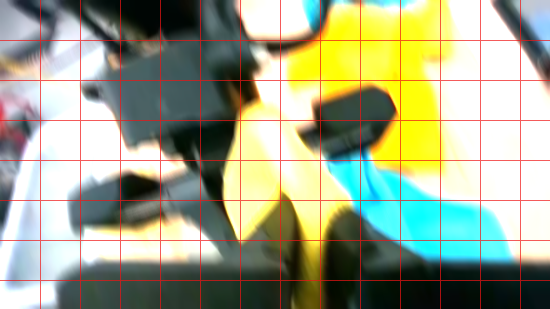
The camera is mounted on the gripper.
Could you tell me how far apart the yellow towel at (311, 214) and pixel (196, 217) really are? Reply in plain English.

Just about 102 mm.

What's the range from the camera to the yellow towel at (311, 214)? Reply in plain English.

83 mm.

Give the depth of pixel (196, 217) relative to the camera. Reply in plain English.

Somewhere near 164 mm.

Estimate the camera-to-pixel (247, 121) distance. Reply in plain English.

Pixel (247, 121) sits about 116 mm away.

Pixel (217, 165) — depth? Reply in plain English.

162 mm.

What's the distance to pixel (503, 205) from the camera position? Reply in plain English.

Pixel (503, 205) sits about 304 mm away.

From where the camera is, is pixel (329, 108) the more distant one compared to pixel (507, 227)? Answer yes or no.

No.

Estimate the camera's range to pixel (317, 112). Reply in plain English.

Approximately 157 mm.

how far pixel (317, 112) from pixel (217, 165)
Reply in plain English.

About 65 mm.

